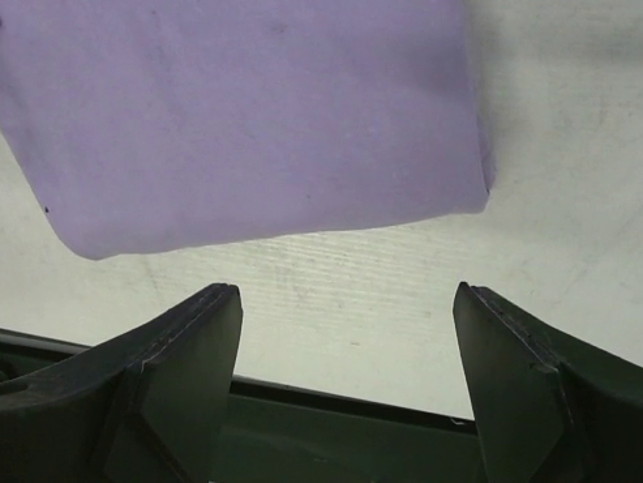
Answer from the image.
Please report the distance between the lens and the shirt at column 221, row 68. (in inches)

9.9

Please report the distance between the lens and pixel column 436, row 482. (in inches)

16.4

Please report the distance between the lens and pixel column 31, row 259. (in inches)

14.7

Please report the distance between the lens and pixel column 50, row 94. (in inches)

11.3

